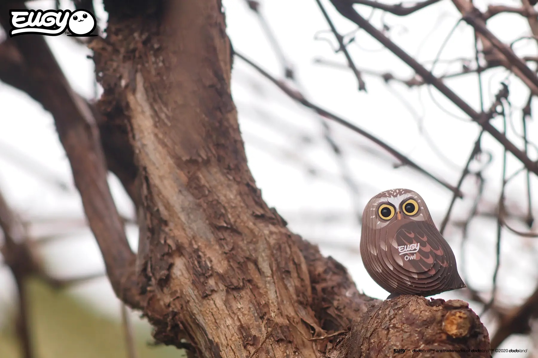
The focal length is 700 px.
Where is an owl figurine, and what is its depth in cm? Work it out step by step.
Pixel: (406, 247)
Edges: (374, 196), (437, 293)
Span in the image = √((437 − 374)² + (293 − 196)²) = 116 px
Real span ≈ 5.6 cm
Depth = focal length × real span ÷ span in the image = 700 × 5.6 ÷ 116 = 33.8 cm
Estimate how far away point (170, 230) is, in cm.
41.1
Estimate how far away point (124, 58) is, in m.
0.444
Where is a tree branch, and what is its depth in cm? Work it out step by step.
Pixel: (346, 124)
Edges: (236, 55), (461, 194)
Span in the image = √((461 − 236)² + (194 − 55)²) = 264 px
Real span ≈ 17.8 cm
Depth = focal length × real span ÷ span in the image = 700 × 17.8 ÷ 264 = 47.2 cm
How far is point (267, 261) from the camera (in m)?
0.397
